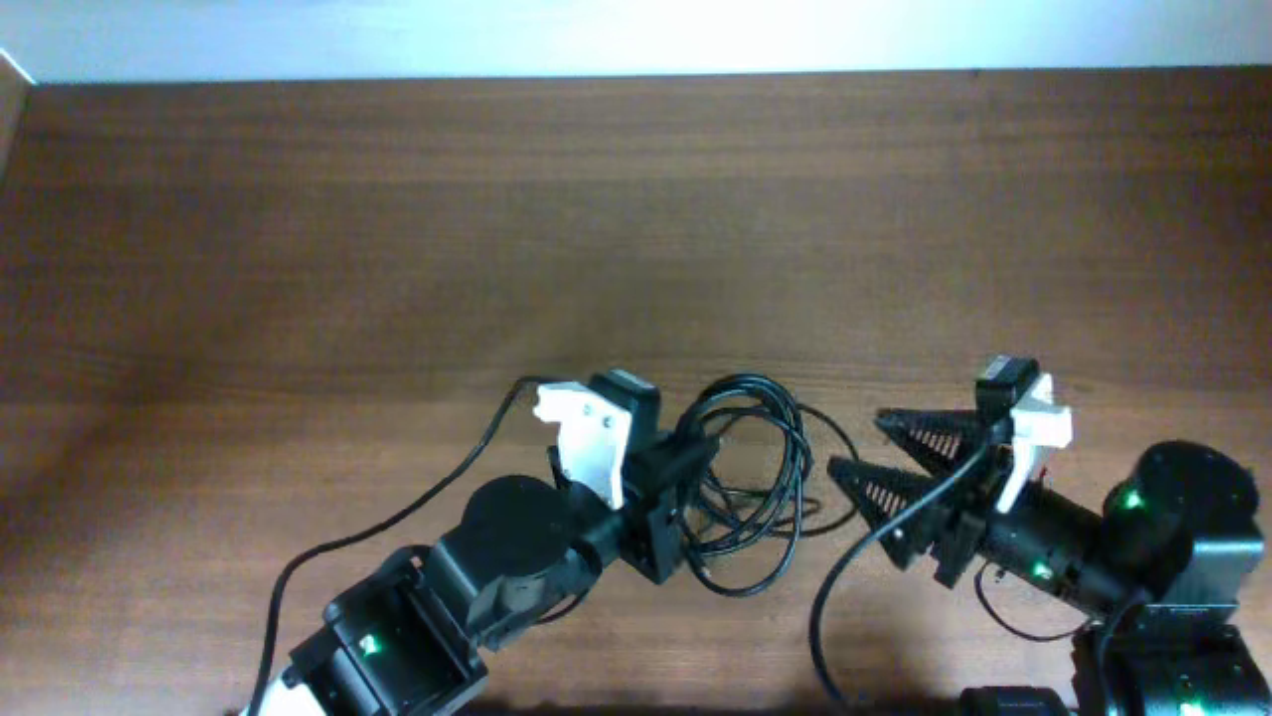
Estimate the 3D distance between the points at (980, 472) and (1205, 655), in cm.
14.6
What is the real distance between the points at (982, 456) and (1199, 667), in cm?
15.8
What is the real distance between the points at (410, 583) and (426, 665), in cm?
5.3
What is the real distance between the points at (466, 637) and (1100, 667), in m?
0.34
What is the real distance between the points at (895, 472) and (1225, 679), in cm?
19.6
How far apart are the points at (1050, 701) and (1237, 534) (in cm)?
30.4
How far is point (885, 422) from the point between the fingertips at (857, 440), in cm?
3.4
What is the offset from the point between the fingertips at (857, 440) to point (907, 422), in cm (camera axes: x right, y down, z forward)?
3.7, -1.2, 0.9
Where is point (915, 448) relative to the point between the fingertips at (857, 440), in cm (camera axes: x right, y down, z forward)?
4.4, 0.7, 1.5
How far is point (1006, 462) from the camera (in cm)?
56.3
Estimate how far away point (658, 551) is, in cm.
54.6
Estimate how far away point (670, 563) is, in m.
0.56
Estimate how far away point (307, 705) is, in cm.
46.6
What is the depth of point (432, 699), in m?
0.47
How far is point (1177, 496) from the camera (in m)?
0.46
